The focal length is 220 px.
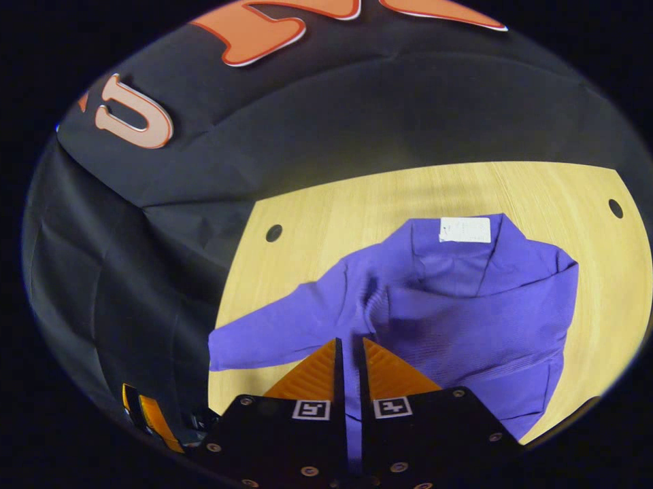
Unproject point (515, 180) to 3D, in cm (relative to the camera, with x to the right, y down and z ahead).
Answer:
(38.5, -15.7, 30.6)

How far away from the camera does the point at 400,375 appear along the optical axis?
86 mm

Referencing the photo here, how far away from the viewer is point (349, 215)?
466 mm

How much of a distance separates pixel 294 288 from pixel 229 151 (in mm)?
364

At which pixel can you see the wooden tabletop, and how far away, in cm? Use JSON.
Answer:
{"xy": [325, 224], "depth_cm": 48.6}

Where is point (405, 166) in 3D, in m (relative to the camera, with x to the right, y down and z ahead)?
(0.173, -0.200, 0.436)

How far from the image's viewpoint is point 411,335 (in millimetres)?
265

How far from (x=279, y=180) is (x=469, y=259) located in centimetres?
47.6

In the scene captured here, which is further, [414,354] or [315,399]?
[414,354]

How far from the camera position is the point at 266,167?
476 mm

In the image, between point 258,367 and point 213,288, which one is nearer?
point 258,367

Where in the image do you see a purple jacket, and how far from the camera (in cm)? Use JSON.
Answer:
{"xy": [475, 306], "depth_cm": 25.0}

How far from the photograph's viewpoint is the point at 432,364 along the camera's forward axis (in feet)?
0.75

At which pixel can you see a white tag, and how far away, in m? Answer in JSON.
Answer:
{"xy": [464, 229], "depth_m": 0.311}

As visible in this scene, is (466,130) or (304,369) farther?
(466,130)

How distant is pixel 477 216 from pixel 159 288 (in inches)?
44.29

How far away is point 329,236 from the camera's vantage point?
461 millimetres

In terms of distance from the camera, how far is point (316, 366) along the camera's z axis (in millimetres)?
102

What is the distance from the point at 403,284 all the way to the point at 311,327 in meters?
0.18

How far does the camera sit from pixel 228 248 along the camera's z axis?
83.3 cm
